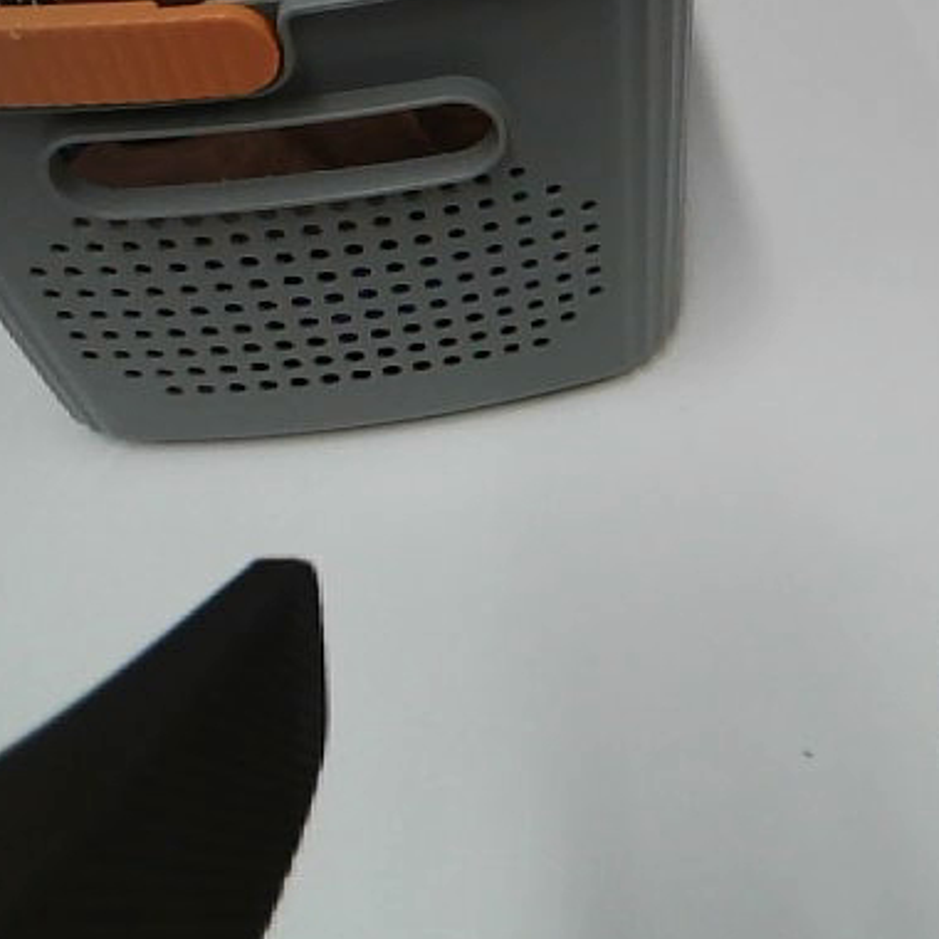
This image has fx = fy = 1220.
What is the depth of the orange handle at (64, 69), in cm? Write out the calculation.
Real size: about 2.5 cm
Endpoints: (64, 3), (65, 107)
Size in pixels = sqrt((65 - 64)^2 + (107 - 3)^2) = 104 px
Depth = focal length * real size / size in pixels = 1220 * 2.5 / 104 = 29.3 cm
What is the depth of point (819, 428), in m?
0.44
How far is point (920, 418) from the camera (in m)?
0.44
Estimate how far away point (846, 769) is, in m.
0.36
